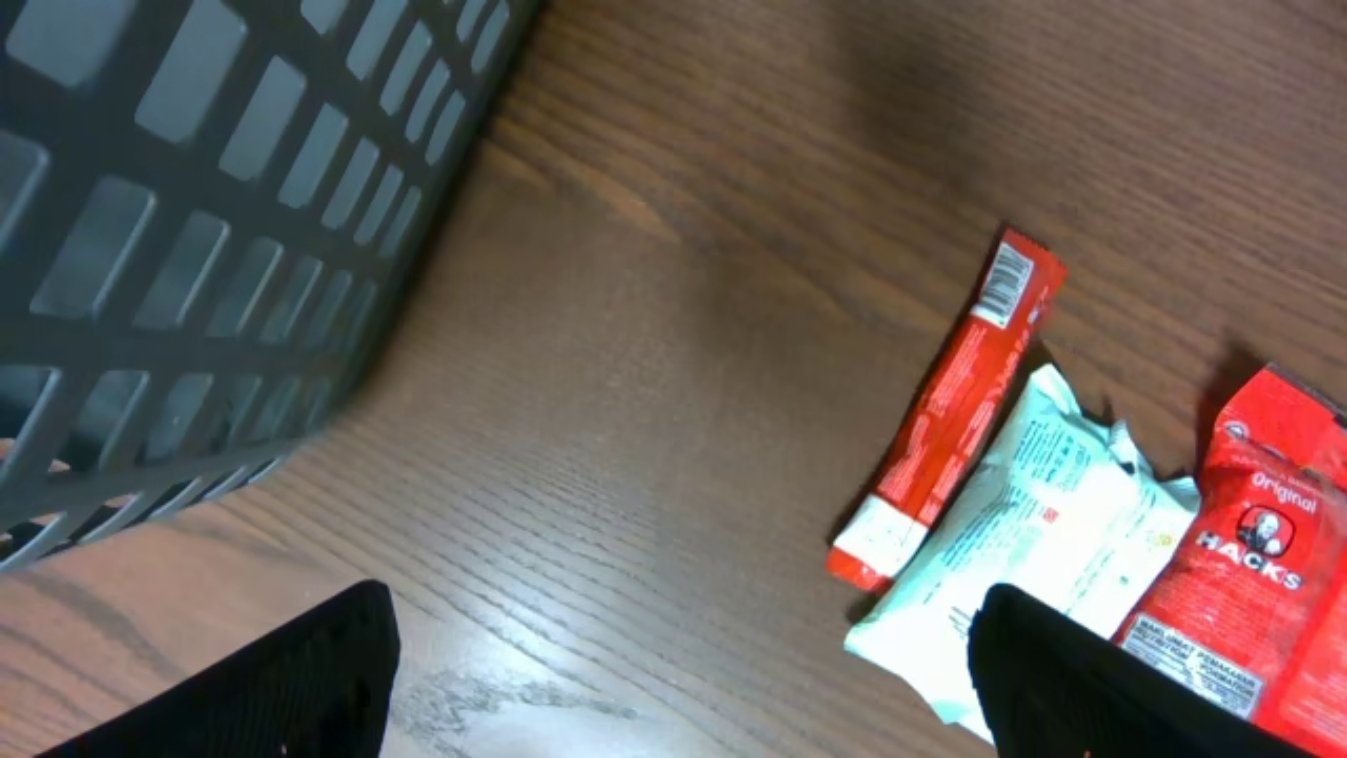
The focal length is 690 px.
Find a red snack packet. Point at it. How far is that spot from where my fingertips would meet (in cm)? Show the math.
Where the fingertips would meet: at (671, 622), depth ≈ 9.5 cm
Red snack packet: at (941, 434), depth ≈ 26.8 cm
Forward = object depth − fingertip depth = 26.8 − 9.5 = 17.3 cm
Right of the fingertips ≈ 10.4 cm
Down from the fingertips ≈ -1.2 cm
Straight-line distance = √(forward² + right² + down²) = √(17.3² + 10.4² + (-1.2)²) = 20.2 cm
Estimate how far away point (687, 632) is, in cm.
27.6
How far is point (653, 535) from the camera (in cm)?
27.8
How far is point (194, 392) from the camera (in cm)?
16.6
